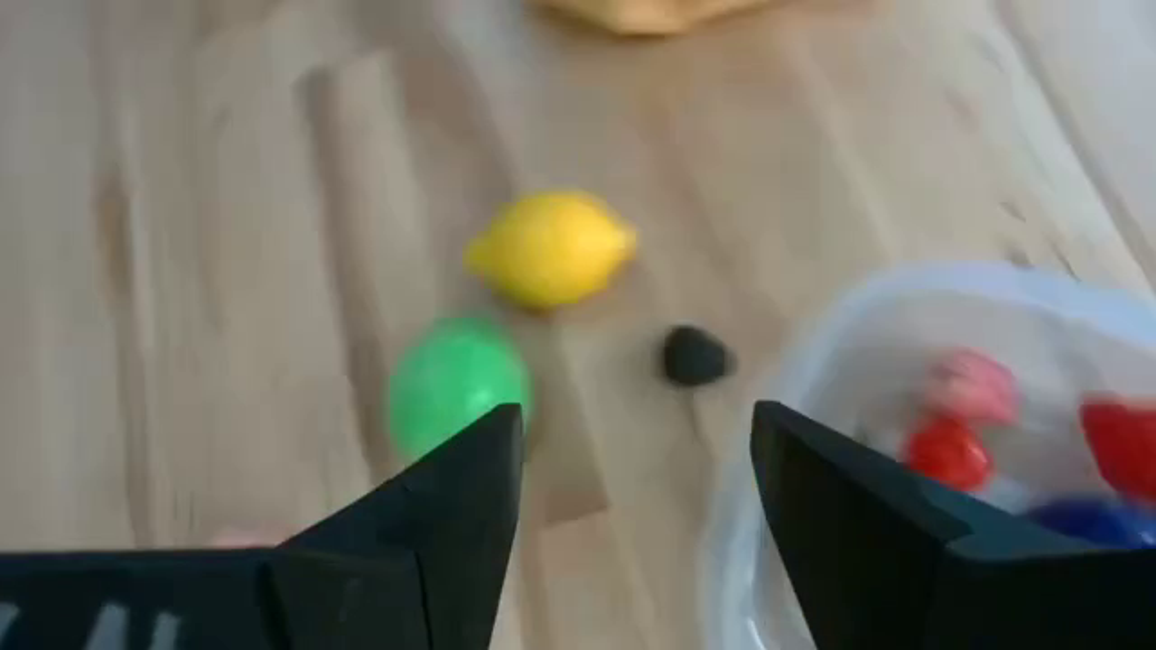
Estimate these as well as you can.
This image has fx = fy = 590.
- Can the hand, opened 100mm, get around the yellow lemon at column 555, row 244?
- Yes.
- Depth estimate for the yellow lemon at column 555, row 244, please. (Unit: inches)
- I'd say 8.2in.
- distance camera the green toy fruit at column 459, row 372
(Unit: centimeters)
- The camera is 19.2cm from the green toy fruit at column 459, row 372.
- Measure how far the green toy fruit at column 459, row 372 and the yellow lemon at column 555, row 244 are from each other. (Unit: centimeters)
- Estimated: 5.6cm.
